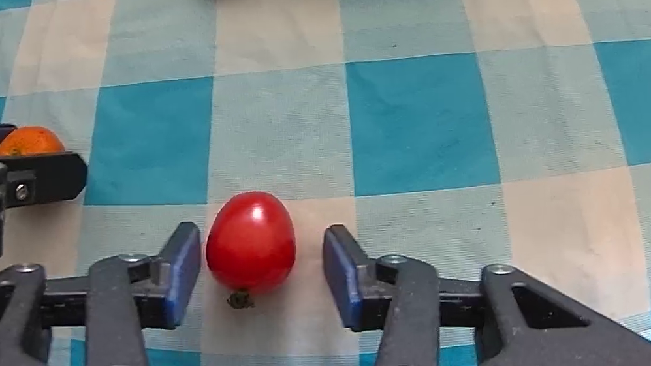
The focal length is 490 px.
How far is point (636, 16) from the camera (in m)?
0.171
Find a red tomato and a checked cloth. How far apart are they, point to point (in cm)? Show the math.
Red tomato: at (251, 244), depth ≈ 13.2 cm
Checked cloth: at (452, 113), depth ≈ 17.8 cm
Offset across the image ≈ 8.5 cm
Depth offset = 17.8 - 13.2 = 4.6 cm
Distance = sqrt(offset across the image^2 + depth offset^2) = sqrt(8.5^2 + 4.6^2) = 9.7 cm
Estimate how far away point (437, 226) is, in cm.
16.2
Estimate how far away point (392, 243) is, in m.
0.163
